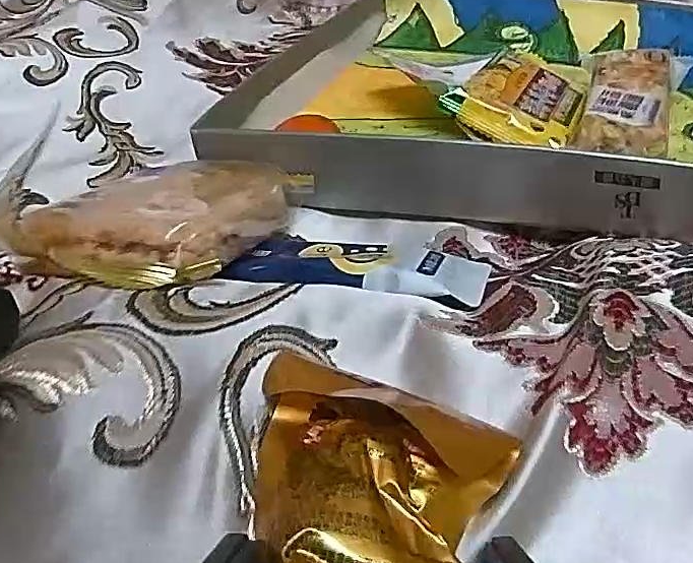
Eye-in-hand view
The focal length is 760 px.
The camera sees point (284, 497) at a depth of 0.139 metres.
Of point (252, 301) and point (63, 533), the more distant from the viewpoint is point (252, 301).
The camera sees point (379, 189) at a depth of 0.299 metres.
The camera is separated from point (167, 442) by 0.177 metres.
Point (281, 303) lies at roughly 0.216 metres from the camera.
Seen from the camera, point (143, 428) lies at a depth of 0.180 metres.
